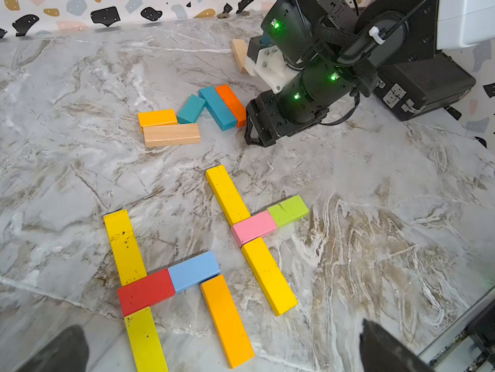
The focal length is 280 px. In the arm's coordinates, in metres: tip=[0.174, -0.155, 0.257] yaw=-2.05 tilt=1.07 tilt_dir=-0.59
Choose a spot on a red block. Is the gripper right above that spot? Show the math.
Red block: pixel (146, 291)
Going straight down, the gripper lands at: (177, 364)
Offset right in the picture ≈ -0.041 m
Offset up in the picture ≈ 0.066 m
Picture right, in the arm's axes = (cos(yaw), sin(yaw)) = (cos(-2.05), sin(-2.05)) = (-0.461, -0.887)
Picture up, in the arm's axes = (-sin(yaw), cos(yaw)) = (0.887, -0.461)
Move = offset right · picture right + offset up · picture up = -0.041 · (-0.461, -0.887) + 0.066 · (0.887, -0.461) = (0.077, 0.006) m
New position = tip + move = (0.174, -0.155) + (0.077, 0.006) = (0.251, -0.149) m
Length of the move = √(0.077² + 0.006²) = 0.077 m
Lined up (within 0.02 m)? 0.077 ≥ 0.02, so no
